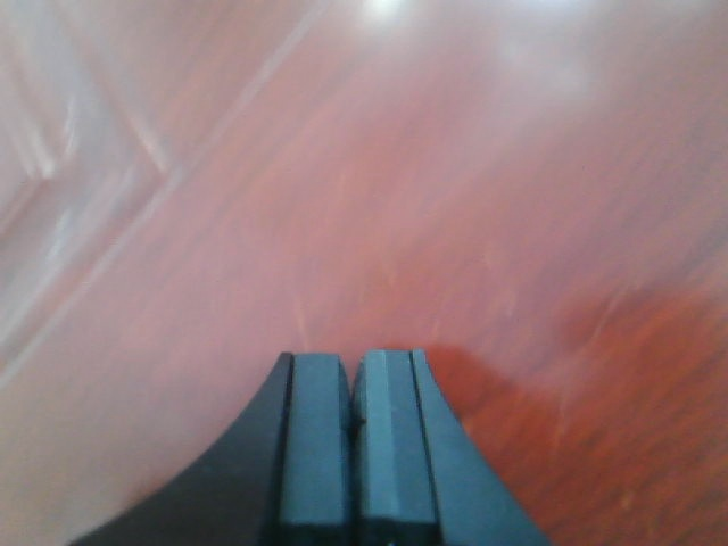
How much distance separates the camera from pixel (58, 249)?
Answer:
The camera is 0.173 metres from pixel (58, 249).
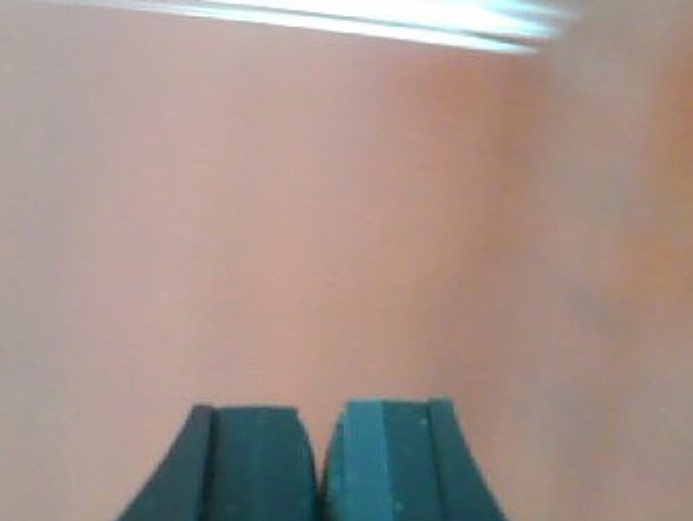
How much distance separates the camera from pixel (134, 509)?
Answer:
The camera is 0.090 metres from pixel (134, 509).
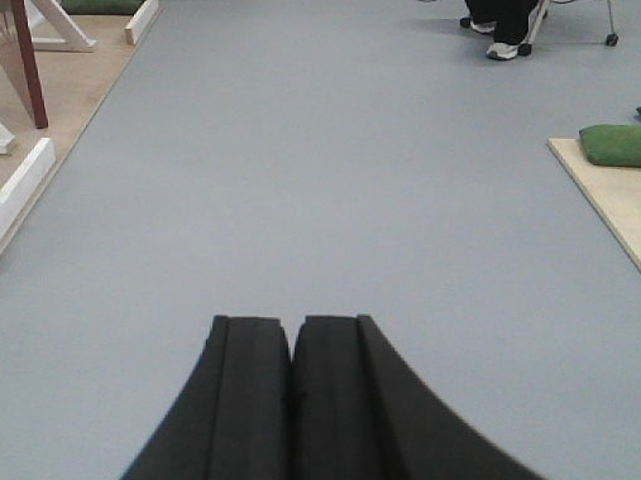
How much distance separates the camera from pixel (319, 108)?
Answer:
The camera is 2.346 metres from pixel (319, 108).
